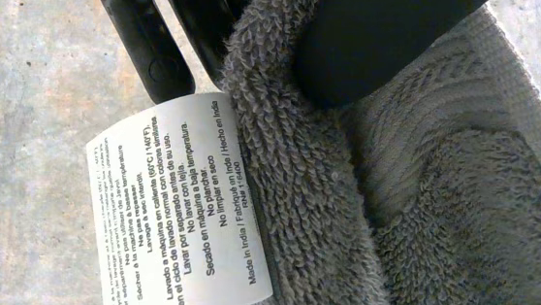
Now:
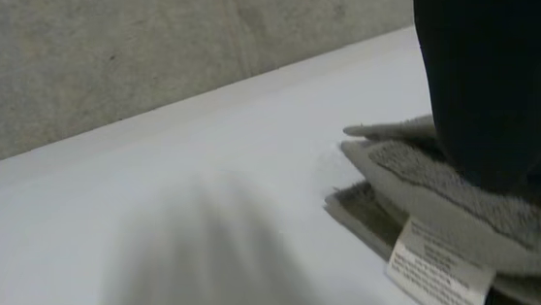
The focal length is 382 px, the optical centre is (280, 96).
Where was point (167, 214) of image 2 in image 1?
out of view
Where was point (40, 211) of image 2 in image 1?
out of view
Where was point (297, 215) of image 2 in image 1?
out of view
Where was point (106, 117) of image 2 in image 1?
out of view
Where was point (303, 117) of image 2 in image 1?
out of view
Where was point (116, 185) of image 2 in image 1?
out of view
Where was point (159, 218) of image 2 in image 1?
out of view
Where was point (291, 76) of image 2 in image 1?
out of view
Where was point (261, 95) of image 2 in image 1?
out of view
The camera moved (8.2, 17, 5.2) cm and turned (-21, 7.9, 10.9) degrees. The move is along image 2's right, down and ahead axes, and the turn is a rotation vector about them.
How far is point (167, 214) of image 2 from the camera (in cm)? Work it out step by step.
Match in image 1: out of view, so can't triangulate
Estimated depth: about 30.8 cm
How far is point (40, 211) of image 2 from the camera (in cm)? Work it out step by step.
Match in image 1: out of view, so can't triangulate
Estimated depth: about 37.1 cm
